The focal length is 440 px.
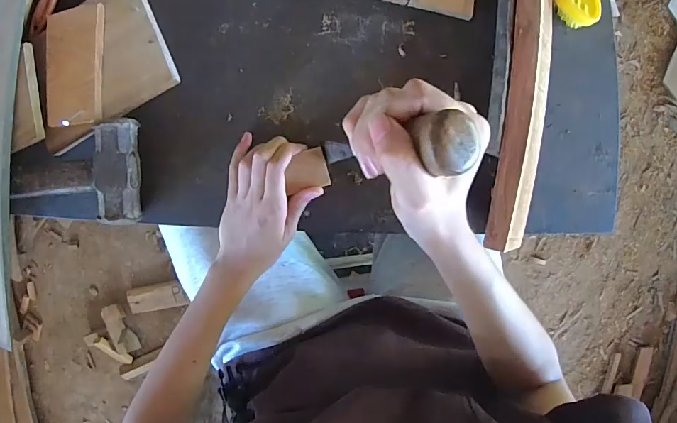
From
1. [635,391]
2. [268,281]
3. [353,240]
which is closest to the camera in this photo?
[268,281]

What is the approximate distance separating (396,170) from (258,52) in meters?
0.28

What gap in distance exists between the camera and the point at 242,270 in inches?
16.46

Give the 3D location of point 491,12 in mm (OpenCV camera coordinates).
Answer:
(169, -211, 413)

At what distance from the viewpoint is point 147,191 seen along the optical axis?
44.1 cm

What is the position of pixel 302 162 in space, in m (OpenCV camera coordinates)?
(-0.034, -0.046, 0.409)

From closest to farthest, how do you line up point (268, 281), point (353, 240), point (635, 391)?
point (268, 281)
point (353, 240)
point (635, 391)

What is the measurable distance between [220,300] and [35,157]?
0.840 feet

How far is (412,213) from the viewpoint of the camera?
23.0 centimetres

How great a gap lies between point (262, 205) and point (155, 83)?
0.17 meters

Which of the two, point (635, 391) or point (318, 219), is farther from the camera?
point (635, 391)

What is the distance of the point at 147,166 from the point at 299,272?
0.692 ft

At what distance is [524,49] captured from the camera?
38.7cm

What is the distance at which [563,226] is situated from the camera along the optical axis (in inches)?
18.13

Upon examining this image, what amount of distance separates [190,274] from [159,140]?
0.15 m

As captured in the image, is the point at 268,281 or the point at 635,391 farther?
the point at 635,391

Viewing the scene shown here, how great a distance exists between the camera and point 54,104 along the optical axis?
1.256ft

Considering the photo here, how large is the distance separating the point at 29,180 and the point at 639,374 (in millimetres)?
1804

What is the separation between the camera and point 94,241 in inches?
46.10

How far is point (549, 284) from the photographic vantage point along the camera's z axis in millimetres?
1254

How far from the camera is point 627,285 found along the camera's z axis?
1.26 m

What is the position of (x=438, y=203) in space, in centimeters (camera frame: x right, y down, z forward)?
(5.5, -0.4, 23.7)
